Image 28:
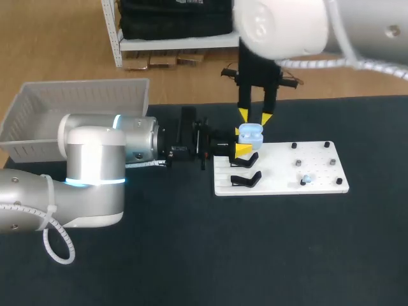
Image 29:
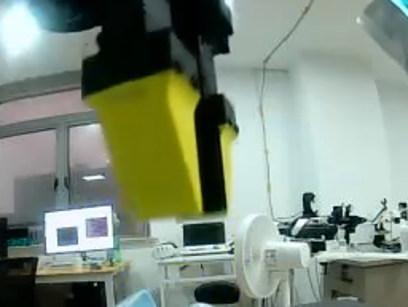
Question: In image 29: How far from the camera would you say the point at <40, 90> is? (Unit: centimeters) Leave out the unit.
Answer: 293

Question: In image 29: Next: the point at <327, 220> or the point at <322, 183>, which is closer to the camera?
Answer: point at <327, 220>

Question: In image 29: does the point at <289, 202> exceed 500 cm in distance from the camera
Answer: no

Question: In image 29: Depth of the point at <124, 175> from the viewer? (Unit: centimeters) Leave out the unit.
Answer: 9

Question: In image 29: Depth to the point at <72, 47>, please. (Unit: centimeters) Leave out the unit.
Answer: 254

